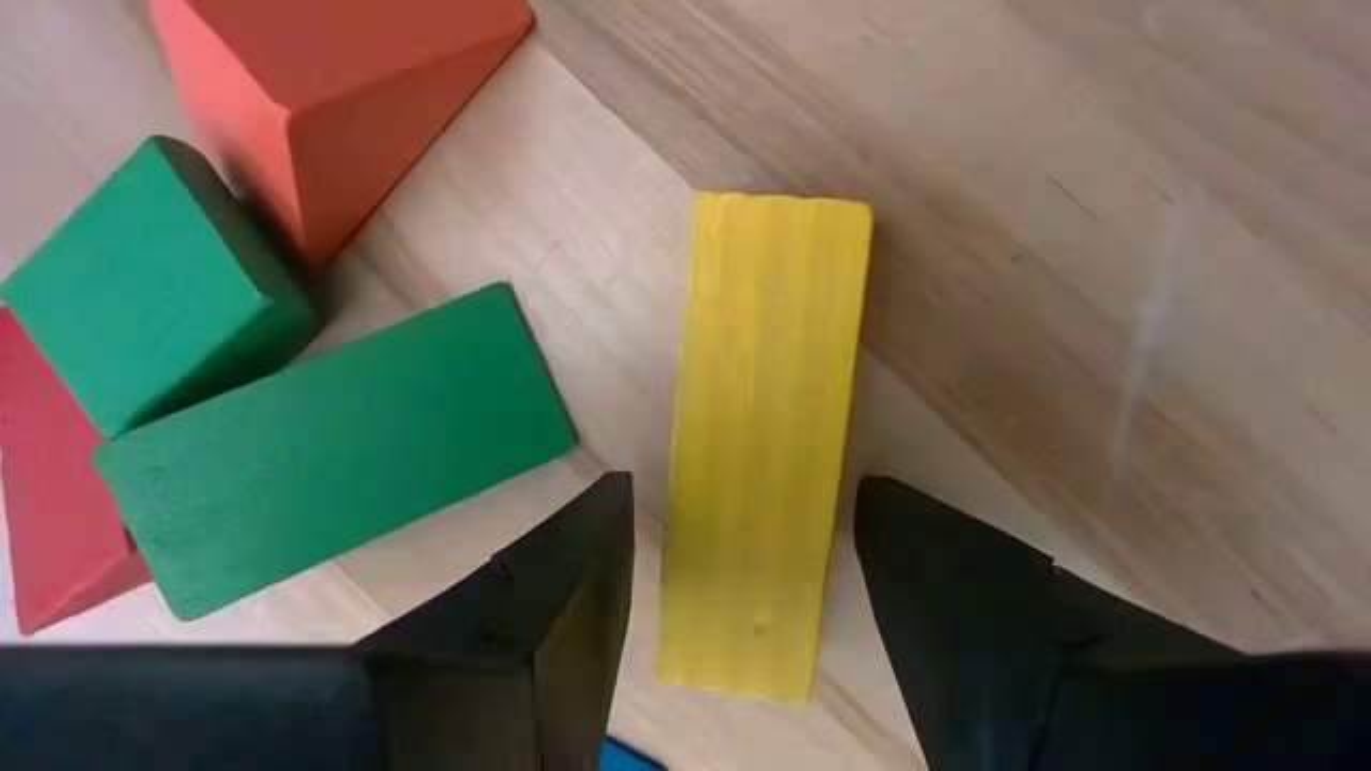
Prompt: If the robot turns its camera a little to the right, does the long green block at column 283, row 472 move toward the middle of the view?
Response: no

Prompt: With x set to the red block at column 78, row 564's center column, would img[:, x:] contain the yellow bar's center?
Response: yes

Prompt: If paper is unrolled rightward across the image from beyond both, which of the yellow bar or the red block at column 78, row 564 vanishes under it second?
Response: the yellow bar

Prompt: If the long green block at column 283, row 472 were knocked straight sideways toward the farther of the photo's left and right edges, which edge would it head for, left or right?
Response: right

